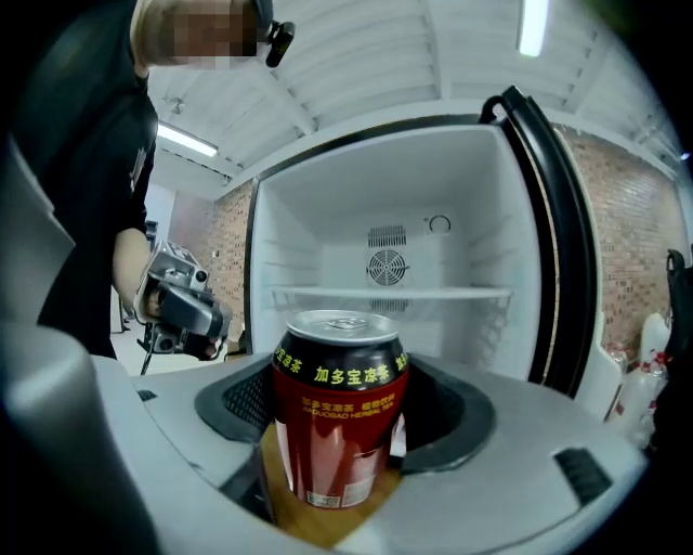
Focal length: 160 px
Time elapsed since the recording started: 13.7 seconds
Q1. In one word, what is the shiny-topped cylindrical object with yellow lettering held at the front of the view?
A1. Can

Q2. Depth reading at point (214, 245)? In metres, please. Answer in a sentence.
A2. Measured from the camera, point (214, 245) is 2.430 meters away.

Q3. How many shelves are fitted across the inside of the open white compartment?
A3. One shelf

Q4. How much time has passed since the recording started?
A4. 13.7 seconds have passed since the recording started.

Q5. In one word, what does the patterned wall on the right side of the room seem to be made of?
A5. Brick

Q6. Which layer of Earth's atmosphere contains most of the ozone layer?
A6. Most of the ozone layer is found in the stratosphere.

